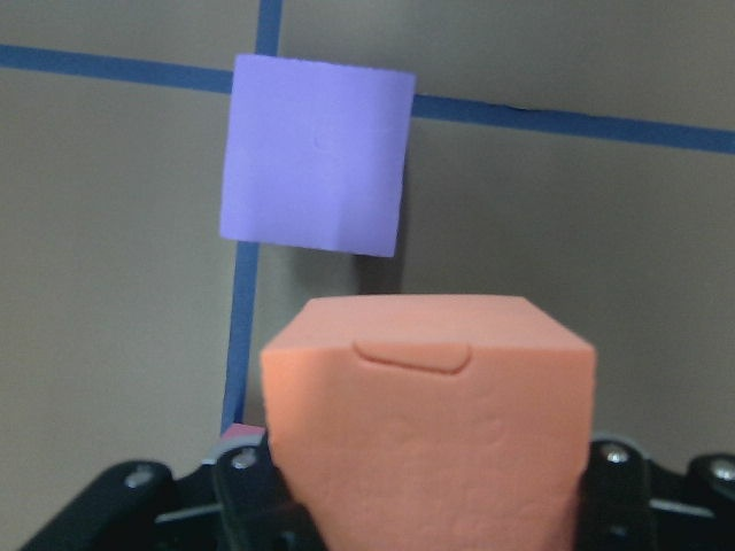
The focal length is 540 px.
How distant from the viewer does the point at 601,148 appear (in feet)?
0.78

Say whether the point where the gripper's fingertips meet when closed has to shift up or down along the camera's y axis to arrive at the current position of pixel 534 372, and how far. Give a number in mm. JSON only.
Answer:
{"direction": "up", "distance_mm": 21}

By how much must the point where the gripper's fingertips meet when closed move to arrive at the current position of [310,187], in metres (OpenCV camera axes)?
(-0.033, -0.067, 0.018)

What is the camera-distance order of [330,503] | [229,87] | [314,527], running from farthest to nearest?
1. [229,87]
2. [330,503]
3. [314,527]

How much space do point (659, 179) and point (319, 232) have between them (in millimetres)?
158

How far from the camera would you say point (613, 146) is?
23.6 centimetres

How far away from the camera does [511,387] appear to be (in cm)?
9.8

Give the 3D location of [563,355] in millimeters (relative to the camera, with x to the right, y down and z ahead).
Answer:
(33, 15, 96)

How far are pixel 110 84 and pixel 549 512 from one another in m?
0.24

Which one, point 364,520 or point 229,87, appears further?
point 229,87

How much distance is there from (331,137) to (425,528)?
121 millimetres

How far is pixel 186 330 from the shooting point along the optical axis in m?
0.25

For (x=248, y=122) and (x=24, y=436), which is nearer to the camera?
(x=248, y=122)

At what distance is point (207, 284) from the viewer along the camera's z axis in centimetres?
24.4

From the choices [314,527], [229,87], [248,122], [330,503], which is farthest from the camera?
[229,87]

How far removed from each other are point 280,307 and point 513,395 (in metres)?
0.16

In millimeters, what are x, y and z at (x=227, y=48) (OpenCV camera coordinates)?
(-65, -98, 234)

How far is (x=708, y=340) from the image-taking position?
0.801ft

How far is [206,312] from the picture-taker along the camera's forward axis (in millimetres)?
246

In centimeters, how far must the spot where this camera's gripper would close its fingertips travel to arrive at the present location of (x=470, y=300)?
3.5

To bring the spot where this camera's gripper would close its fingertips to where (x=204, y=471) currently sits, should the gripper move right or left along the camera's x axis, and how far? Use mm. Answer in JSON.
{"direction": "left", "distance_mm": 46}

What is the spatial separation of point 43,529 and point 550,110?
0.23 m

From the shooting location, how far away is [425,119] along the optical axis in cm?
23.6

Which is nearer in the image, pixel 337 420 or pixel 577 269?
pixel 337 420

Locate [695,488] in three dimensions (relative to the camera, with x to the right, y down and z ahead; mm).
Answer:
(57, 38, 95)

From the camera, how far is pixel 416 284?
24.2cm

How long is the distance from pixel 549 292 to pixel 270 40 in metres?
0.17
